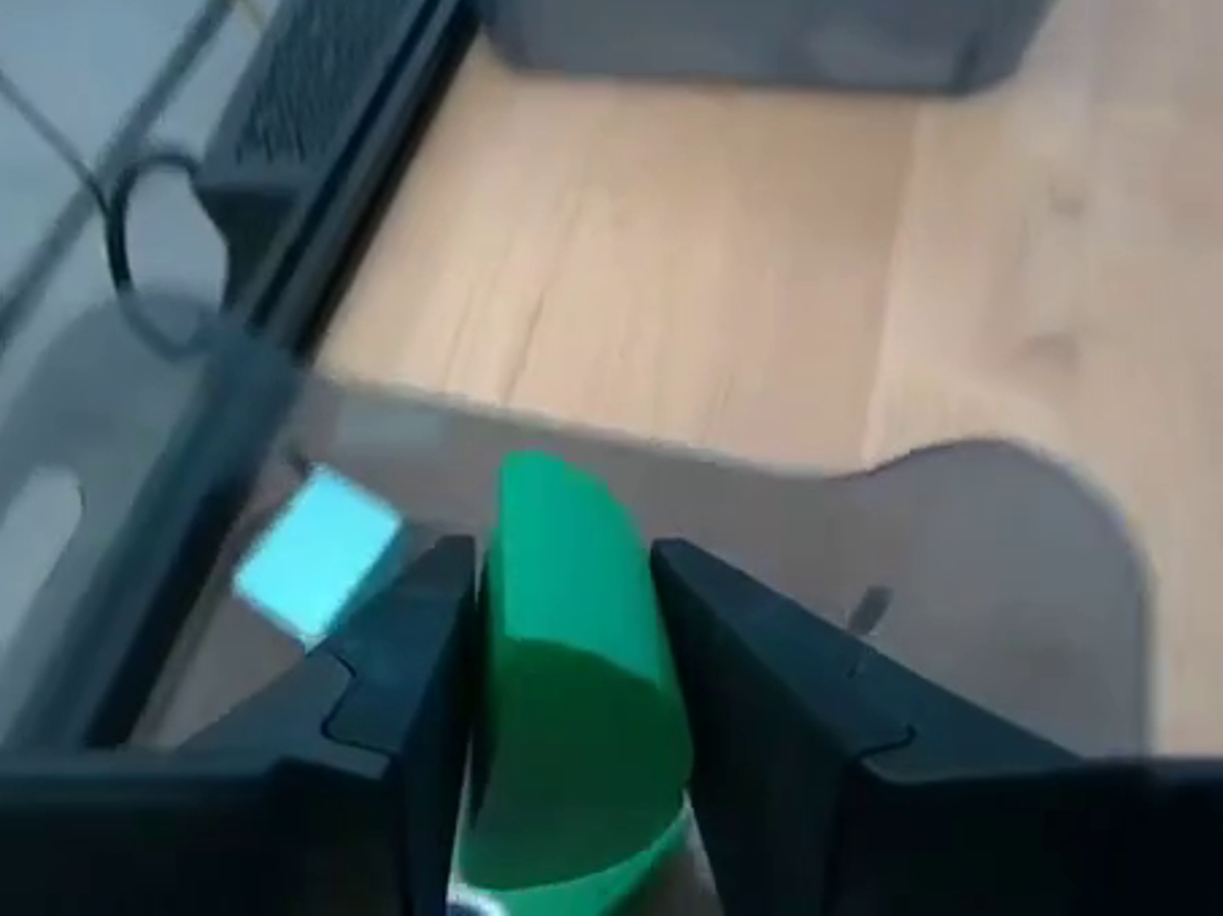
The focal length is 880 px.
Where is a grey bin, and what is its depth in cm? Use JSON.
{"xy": [822, 14], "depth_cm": 26.2}
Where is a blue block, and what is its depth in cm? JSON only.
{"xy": [325, 555], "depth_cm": 21.4}
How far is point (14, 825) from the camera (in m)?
0.035
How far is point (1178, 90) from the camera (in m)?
0.257
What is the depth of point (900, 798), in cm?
5.4
